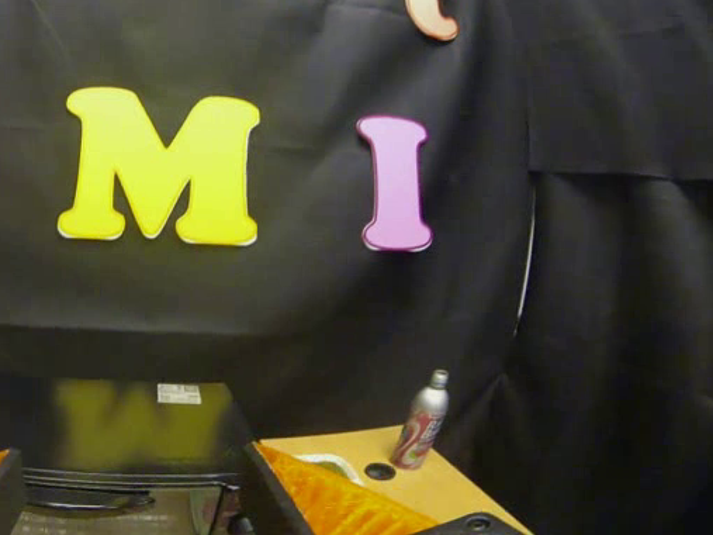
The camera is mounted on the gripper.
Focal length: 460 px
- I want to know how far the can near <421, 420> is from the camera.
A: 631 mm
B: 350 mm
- A
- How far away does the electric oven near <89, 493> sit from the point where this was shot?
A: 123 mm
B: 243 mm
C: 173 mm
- B
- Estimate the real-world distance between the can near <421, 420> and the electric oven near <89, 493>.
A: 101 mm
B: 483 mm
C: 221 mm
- B
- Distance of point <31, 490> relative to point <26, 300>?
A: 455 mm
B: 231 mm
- A
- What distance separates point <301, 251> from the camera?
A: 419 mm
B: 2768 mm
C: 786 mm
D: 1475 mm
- C
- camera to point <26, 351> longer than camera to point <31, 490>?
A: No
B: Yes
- B
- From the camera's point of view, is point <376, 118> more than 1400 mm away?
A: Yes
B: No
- B
